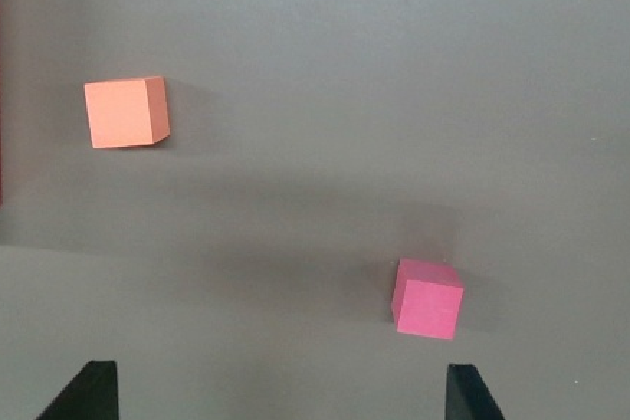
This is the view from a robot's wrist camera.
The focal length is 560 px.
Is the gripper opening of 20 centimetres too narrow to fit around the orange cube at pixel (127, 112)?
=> No.
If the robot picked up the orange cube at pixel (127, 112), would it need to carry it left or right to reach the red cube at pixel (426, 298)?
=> Right.
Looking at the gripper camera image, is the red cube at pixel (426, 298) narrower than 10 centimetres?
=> Yes.
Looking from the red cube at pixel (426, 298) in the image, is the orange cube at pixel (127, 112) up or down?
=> Up.
